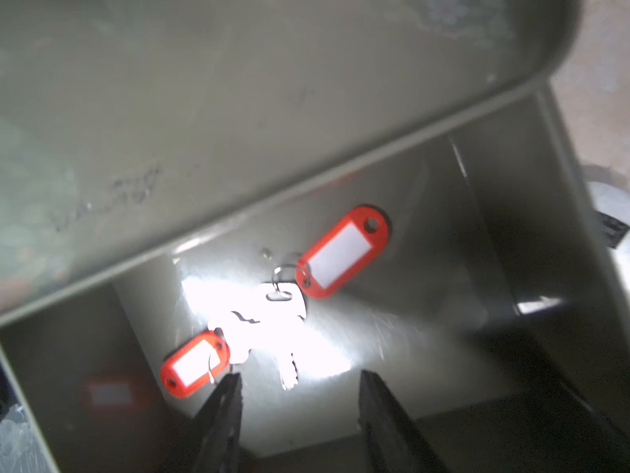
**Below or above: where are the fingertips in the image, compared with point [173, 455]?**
above

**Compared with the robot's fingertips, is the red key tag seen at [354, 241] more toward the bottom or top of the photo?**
top

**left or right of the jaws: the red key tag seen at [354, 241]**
right

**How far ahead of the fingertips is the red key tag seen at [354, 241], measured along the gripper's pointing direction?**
roughly 0.045 metres

